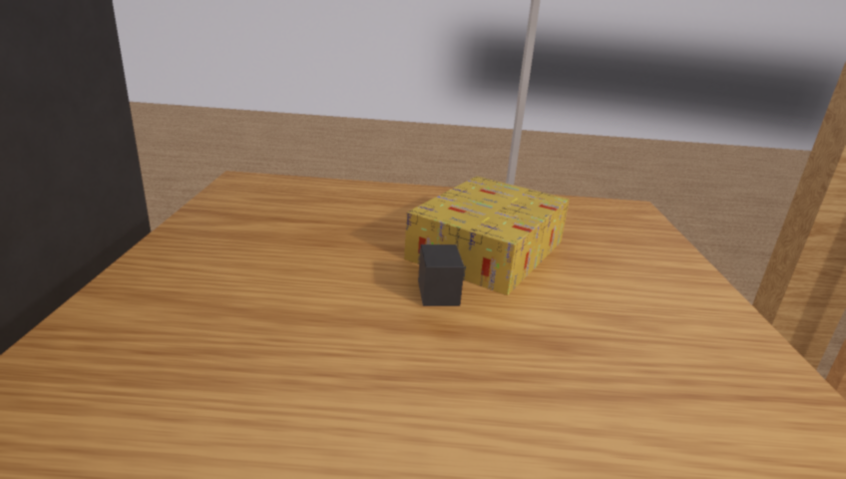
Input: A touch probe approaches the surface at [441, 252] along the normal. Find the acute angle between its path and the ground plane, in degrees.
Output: 90°.
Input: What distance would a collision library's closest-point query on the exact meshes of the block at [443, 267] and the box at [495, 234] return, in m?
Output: 0.010 m.
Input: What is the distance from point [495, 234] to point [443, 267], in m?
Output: 0.078 m.
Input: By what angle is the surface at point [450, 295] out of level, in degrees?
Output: 90°.
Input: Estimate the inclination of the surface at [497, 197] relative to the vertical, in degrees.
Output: 90°.
